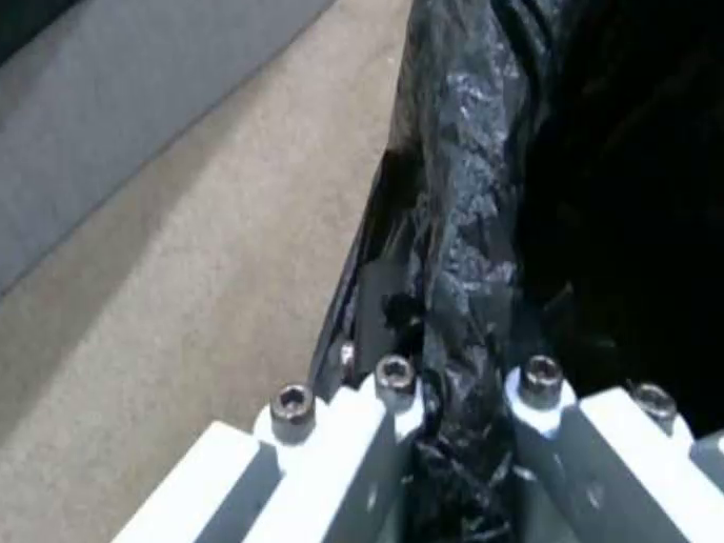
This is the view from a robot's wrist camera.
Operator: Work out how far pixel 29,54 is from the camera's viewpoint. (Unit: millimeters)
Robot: ~480 mm
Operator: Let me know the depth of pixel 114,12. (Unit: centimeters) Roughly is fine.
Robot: ~53 cm
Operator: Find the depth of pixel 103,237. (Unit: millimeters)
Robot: ~593 mm
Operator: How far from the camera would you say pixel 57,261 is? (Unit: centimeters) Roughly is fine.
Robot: ~58 cm
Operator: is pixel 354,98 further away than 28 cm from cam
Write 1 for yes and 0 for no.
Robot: 1
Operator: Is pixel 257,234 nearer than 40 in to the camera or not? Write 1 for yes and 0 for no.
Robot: 1
